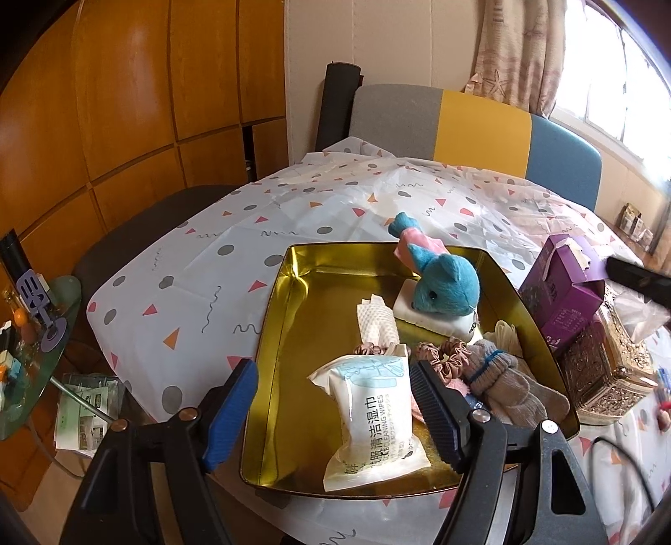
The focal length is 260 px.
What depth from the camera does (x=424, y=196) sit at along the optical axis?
533 mm

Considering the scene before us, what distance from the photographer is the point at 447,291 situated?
0.743 ft

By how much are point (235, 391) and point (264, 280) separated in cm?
28.0

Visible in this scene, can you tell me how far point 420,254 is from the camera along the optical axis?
252mm

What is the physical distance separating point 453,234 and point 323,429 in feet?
1.362

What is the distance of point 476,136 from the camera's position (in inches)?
29.20

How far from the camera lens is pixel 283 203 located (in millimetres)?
528

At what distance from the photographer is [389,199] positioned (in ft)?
1.674

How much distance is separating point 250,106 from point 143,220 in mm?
836

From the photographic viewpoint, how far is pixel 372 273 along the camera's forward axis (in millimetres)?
353

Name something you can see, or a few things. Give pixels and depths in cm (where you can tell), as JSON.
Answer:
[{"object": "blue plush toy", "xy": [449, 285], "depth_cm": 22.3}, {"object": "purple carton", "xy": [562, 294]}, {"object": "gold metal tray", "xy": [269, 336], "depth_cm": 23.3}, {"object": "folded white mesh cloth", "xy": [378, 323]}, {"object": "mauve scrunchie", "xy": [445, 352]}, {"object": "grey sock", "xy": [512, 382], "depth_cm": 16.8}]

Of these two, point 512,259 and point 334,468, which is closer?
point 334,468

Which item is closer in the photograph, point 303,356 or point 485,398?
point 485,398

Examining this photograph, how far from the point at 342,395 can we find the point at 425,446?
0.323 feet

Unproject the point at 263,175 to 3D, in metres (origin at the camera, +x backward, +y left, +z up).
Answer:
(-1.252, 0.379, 0.636)

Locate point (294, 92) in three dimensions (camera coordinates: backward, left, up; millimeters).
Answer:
(-1148, 224, 1166)

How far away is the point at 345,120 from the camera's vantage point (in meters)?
0.992

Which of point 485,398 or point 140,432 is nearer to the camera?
point 140,432
